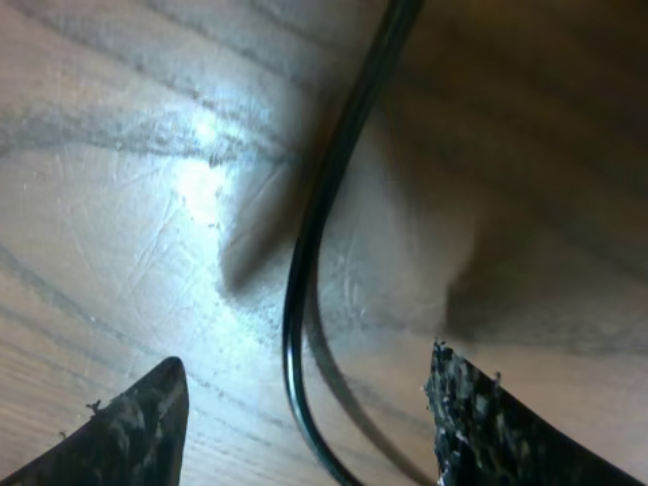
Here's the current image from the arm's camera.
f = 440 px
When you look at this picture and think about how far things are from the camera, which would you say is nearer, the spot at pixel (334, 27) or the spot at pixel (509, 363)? spot at pixel (334, 27)
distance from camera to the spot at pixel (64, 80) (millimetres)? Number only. 86
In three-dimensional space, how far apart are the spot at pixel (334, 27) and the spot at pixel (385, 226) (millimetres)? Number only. 40
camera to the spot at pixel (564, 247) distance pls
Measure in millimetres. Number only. 92
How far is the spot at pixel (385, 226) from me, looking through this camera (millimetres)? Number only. 94
